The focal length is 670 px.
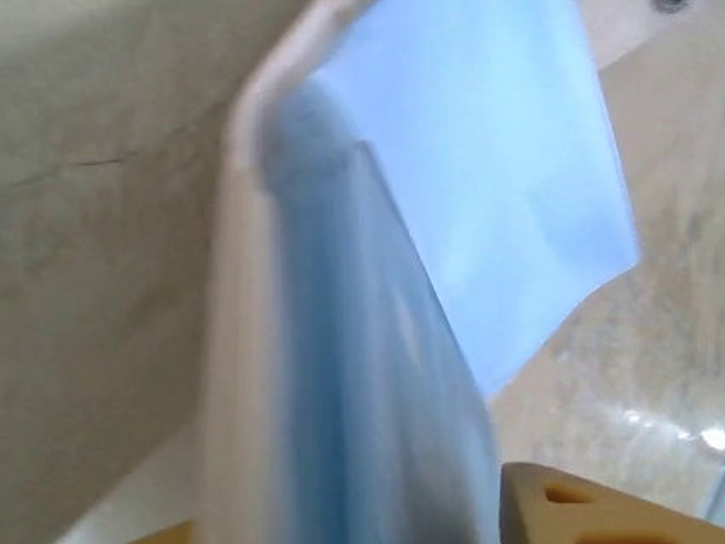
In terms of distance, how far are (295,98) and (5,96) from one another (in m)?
0.040

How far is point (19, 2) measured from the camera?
0.090m

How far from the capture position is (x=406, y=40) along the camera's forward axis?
116 mm

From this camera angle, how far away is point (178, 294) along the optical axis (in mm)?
109

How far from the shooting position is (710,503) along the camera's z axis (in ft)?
0.881

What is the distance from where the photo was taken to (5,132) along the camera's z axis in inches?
3.57

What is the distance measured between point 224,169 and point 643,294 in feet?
0.508

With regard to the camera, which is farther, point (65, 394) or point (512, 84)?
point (512, 84)

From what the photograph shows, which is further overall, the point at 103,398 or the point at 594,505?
the point at 103,398

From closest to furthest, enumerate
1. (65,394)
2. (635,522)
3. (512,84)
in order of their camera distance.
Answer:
(635,522)
(65,394)
(512,84)

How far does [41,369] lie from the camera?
9.7 centimetres

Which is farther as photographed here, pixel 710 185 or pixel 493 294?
pixel 710 185

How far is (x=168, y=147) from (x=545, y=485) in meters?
0.073

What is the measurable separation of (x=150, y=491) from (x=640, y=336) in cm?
16.3

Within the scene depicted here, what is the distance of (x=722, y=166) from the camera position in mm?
244

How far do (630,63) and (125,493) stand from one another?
0.571 ft

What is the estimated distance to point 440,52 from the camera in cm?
12.0

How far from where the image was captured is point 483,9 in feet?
0.404

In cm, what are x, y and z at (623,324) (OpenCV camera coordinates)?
(8.3, 1.7, 20.5)

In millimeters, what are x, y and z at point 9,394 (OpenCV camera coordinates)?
(-48, 17, 95)

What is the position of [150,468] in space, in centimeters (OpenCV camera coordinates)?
(-3.3, 3.1, 10.9)

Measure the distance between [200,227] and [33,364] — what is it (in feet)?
0.102

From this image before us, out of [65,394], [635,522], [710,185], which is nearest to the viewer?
[635,522]
